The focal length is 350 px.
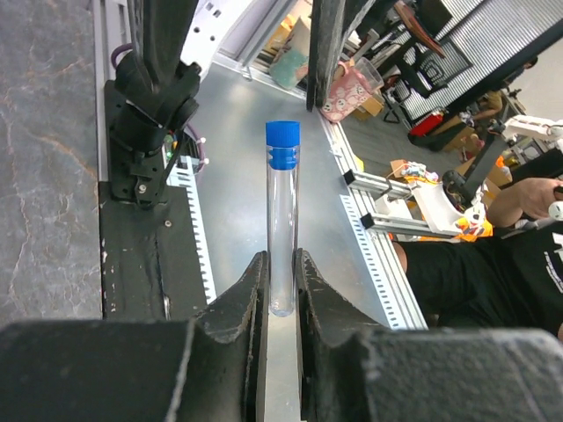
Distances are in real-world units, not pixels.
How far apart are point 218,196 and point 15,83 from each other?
0.28 meters

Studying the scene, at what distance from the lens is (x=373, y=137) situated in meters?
3.24

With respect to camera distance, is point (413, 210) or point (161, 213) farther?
point (413, 210)

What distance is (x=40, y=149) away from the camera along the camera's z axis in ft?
1.26

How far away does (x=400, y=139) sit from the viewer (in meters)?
3.71

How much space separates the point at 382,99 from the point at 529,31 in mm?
1591

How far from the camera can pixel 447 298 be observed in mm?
972

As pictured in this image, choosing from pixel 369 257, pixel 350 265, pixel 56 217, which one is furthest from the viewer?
pixel 369 257

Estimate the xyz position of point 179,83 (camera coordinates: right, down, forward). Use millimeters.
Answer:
(-114, -137, 364)

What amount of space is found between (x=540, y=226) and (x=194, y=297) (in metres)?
1.04

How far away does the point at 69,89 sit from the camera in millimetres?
450

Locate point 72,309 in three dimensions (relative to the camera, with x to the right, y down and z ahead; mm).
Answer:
(-205, 93, 328)

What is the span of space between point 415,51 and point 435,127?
2.893 feet

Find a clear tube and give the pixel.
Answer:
(282, 211)

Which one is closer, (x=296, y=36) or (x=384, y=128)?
(x=296, y=36)

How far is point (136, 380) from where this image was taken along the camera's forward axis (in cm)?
3.0

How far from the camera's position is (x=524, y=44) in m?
3.42

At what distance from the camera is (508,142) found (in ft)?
2.79
